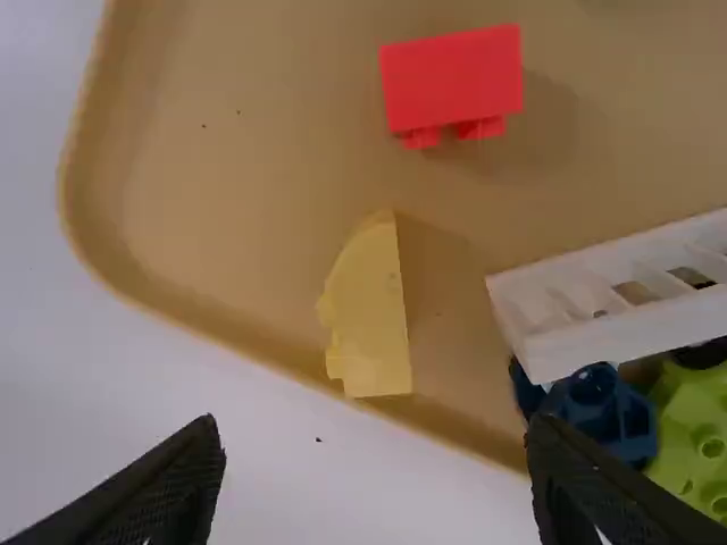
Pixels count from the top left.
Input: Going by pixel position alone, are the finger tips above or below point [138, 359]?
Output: Below
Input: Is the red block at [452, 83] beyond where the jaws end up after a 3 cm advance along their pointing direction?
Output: Yes
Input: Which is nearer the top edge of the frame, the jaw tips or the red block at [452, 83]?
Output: The red block at [452, 83]
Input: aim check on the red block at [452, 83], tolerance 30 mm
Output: No
